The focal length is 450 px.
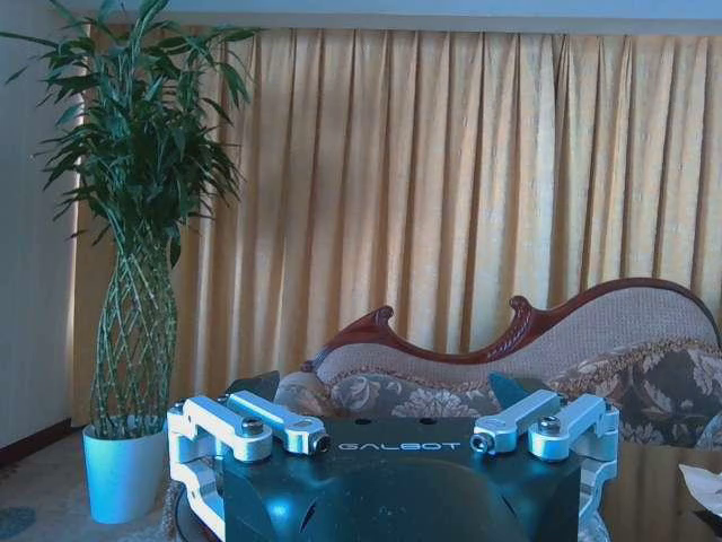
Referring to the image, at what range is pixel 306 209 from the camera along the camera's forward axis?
2.48 meters

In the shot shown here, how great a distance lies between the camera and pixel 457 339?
7.939 feet

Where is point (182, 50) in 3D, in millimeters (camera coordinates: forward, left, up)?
(2050, 841, 1051)

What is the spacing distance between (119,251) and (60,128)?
0.97 m

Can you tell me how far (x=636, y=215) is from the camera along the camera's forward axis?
2366 mm

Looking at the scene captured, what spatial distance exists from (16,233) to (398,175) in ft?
6.37

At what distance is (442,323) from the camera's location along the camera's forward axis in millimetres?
2416

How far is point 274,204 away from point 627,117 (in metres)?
1.97

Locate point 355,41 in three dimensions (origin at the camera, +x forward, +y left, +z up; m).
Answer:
(2.430, 0.040, 1.292)

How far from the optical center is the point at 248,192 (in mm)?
2493

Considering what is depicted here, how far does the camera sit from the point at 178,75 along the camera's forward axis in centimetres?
189.8

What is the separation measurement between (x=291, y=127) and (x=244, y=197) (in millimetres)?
471

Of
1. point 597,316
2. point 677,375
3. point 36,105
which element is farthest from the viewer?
point 36,105

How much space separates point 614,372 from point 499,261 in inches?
36.06

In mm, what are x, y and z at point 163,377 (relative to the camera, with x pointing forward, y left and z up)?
(1854, 839, -423)

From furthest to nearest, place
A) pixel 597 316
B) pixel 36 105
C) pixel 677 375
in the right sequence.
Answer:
pixel 36 105, pixel 597 316, pixel 677 375

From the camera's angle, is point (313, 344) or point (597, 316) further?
point (313, 344)

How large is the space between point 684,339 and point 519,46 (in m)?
1.68

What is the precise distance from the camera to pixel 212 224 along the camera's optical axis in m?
2.50

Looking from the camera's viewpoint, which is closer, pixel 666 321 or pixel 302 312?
pixel 666 321

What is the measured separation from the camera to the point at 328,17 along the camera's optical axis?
2299 mm

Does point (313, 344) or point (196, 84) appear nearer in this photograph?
point (196, 84)

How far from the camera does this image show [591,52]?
93.07 inches
